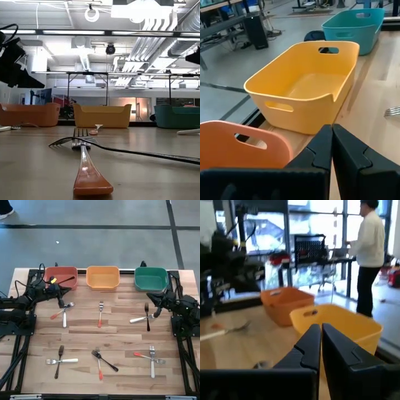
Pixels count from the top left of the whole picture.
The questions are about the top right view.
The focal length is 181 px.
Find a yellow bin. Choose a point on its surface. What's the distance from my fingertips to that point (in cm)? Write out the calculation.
Where the fingertips would meet: pixel (333, 132), depth ≈ 11.0 cm
Yellow bin: pixel (305, 83), depth ≈ 39.7 cm
Forward = object depth - fingertip depth = 39.7 - 11.0 = 28.7 cm
Right of the fingertips ≈ -3.5 cm
Down from the fingertips ≈ -5.9 cm
Distance = √(forward² + right² + down²) = √(28.7² + (-3.5)² + (-5.9)²) = 29.5 cm
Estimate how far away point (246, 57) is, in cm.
314.3
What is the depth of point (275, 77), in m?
0.341
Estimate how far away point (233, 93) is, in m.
2.229
